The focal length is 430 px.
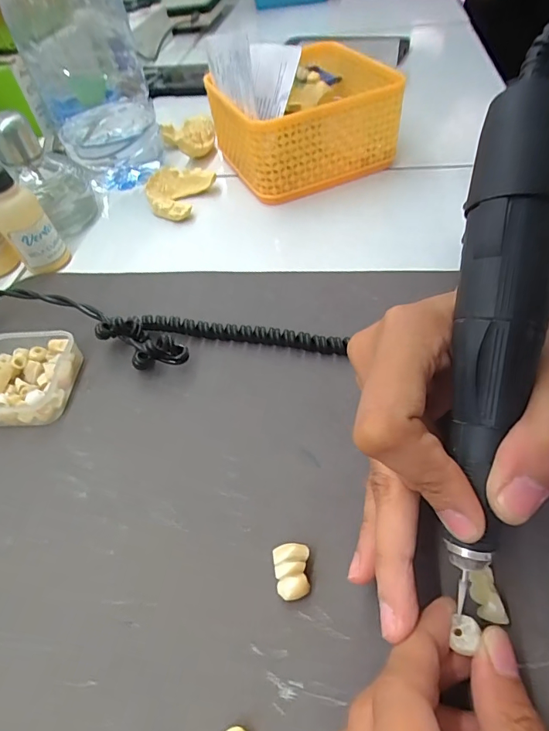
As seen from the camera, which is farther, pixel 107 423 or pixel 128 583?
pixel 107 423

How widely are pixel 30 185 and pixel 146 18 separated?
489mm

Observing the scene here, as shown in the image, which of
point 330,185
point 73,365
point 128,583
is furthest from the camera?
point 330,185

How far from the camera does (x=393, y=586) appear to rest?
0.141 metres

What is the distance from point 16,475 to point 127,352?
8.6 cm

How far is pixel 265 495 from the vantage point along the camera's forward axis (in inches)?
7.72

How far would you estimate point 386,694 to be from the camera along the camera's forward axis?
0.114 metres

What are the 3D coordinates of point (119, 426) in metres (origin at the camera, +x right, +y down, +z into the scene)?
(-0.082, 0.032, 0.229)

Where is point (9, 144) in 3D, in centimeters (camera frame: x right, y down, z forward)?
(-19.2, -16.1, 31.5)

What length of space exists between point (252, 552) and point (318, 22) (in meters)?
0.913

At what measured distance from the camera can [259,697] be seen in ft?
0.488

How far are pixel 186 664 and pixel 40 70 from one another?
39.4cm

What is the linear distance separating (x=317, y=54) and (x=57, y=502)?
42.6cm

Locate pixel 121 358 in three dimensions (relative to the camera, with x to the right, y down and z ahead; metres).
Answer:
(-0.091, -0.004, 0.258)

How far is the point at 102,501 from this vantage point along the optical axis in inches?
7.93

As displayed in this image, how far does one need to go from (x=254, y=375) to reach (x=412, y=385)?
0.410ft

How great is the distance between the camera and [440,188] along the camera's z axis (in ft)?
1.161

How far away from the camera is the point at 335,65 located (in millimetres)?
407

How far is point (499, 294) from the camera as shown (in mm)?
130

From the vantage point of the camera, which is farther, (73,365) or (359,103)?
(359,103)

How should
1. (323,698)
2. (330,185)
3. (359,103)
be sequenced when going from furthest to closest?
(330,185), (359,103), (323,698)

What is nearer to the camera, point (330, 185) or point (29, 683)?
point (29, 683)

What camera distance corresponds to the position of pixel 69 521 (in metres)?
0.195
